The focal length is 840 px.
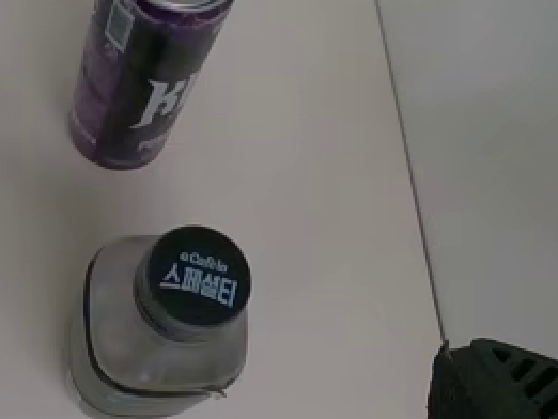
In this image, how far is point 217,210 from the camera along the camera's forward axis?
0.492 metres

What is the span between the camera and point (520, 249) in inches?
18.12

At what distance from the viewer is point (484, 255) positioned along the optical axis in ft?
1.599

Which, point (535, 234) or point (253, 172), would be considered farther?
point (253, 172)

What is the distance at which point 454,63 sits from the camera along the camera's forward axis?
516 millimetres

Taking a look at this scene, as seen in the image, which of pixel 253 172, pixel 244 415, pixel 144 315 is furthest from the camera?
pixel 253 172

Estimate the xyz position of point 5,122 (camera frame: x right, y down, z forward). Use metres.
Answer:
(-0.153, -0.048, 0.468)

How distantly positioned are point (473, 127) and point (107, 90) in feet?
0.693

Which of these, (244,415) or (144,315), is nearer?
(144,315)

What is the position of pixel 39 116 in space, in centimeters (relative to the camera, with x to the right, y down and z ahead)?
(-13.6, -5.3, 47.7)

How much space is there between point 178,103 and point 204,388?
0.161 m

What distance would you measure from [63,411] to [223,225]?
14.2 centimetres

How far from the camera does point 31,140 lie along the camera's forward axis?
0.469 metres

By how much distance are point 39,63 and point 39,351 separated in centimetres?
17.1

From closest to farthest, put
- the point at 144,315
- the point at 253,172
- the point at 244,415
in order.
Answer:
the point at 144,315 → the point at 244,415 → the point at 253,172

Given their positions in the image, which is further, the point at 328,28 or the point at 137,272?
the point at 328,28

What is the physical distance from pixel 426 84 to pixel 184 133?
6.04 inches

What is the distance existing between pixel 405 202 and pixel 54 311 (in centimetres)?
23.0

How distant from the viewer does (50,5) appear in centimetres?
50.6

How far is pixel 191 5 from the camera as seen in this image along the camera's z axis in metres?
0.358

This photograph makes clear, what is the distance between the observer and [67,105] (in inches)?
19.10

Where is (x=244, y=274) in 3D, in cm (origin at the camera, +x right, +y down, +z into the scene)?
(-1.3, 2.4, 30.2)

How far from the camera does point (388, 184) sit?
0.540 m
